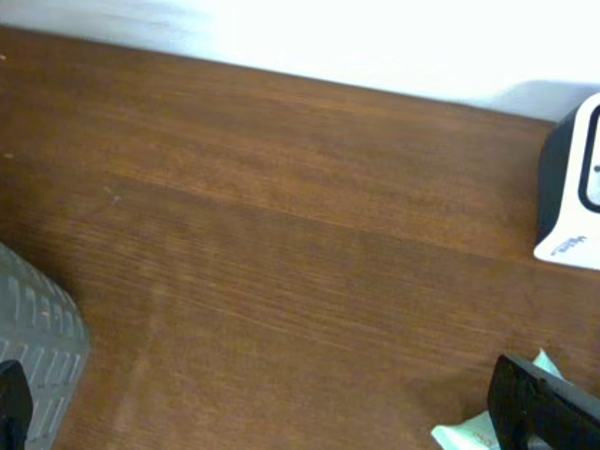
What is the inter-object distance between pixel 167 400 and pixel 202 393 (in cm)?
2.9

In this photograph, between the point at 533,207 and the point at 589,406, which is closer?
the point at 589,406

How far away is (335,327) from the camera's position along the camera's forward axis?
39.9cm

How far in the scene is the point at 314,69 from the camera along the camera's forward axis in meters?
0.47

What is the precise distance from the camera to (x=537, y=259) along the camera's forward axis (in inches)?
16.58

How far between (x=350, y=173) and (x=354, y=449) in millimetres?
237

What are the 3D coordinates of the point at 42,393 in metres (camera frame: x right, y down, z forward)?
(-0.170, 0.111, 0.296)

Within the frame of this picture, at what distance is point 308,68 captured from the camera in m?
0.47

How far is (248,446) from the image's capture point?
1.202 feet

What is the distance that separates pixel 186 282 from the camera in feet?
1.34

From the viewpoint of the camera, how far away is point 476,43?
396mm

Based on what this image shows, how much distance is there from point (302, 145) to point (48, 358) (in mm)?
285

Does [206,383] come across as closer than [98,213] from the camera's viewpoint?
Yes

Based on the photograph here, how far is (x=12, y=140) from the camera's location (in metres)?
0.45

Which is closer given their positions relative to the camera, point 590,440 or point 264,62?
point 590,440

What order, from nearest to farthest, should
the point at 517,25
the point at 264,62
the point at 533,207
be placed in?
1. the point at 517,25
2. the point at 533,207
3. the point at 264,62

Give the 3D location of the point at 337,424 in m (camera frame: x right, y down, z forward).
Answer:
(0.029, 0.158, 0.373)

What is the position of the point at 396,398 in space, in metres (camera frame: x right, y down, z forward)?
(0.076, 0.139, 0.381)

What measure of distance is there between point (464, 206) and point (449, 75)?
4.75 inches

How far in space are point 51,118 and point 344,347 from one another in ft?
1.21

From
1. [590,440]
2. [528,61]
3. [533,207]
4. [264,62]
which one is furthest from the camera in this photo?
[264,62]

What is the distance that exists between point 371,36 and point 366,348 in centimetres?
26.8

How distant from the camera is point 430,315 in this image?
0.40 meters
